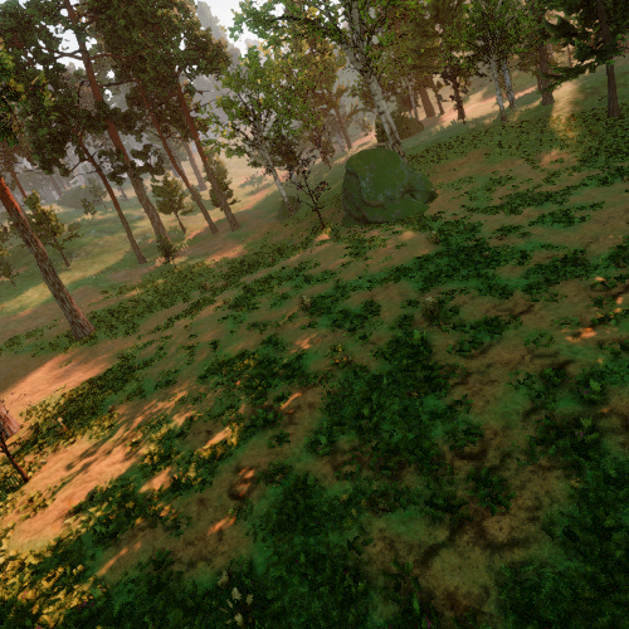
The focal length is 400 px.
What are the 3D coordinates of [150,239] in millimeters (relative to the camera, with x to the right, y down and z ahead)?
(-21098, -9707, 49869)

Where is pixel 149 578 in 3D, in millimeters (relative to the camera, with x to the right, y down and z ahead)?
(-3913, 6136, 9852)

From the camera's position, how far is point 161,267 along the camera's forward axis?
38464 mm

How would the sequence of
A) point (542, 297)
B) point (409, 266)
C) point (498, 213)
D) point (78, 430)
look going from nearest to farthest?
point (542, 297), point (78, 430), point (409, 266), point (498, 213)

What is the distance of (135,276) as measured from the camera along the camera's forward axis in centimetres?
3764

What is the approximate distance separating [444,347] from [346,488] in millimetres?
5960

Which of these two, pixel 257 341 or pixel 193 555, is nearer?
pixel 193 555

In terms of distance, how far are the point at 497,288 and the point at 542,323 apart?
296 cm

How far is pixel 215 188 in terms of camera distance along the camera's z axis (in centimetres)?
4142

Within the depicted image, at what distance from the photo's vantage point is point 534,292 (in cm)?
1518

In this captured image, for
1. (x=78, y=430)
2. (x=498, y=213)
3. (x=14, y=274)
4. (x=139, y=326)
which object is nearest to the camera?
(x=78, y=430)

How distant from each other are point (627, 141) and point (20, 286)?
53.8 m

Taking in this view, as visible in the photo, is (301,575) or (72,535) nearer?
(301,575)

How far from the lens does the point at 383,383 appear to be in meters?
13.1

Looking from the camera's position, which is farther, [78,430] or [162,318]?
[162,318]

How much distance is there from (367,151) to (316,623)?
31229 millimetres

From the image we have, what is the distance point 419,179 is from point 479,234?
430 inches

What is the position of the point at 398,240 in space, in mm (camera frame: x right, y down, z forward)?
(5025, -4548, 24390)

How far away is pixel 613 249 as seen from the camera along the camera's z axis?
16419mm

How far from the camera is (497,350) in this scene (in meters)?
13.0

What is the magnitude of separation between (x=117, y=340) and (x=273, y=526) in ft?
65.8

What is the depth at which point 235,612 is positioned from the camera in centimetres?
811

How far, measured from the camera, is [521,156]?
2962cm
